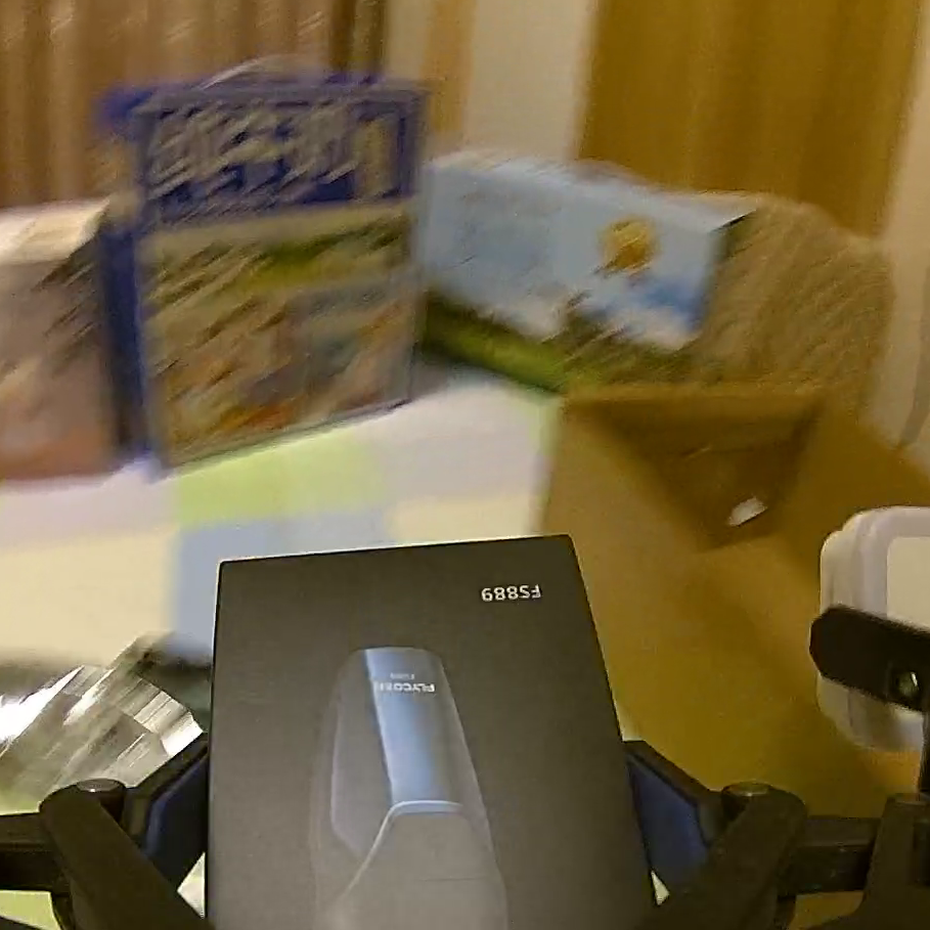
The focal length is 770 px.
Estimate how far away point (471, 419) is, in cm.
64.5
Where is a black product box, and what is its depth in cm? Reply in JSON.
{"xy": [419, 764], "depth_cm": 13.0}
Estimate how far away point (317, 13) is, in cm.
110.7
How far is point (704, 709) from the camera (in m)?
0.315
